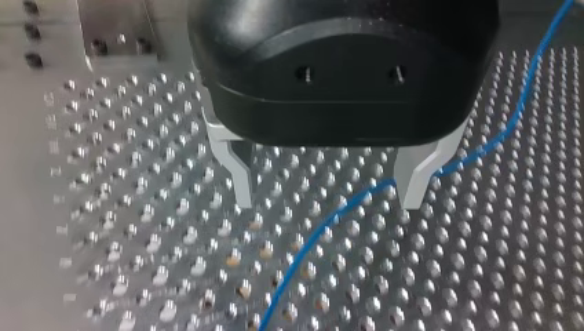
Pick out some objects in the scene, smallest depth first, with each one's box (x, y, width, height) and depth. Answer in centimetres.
1. black screw: [25, 52, 18, 17], 28.0 cm
2. black screw: [91, 39, 16, 18], 29.5 cm
3. black screw: [23, 23, 18, 18], 29.8 cm
4. black screw: [136, 37, 17, 17], 30.8 cm
5. metal bracket: [77, 0, 80, 70], 31.4 cm

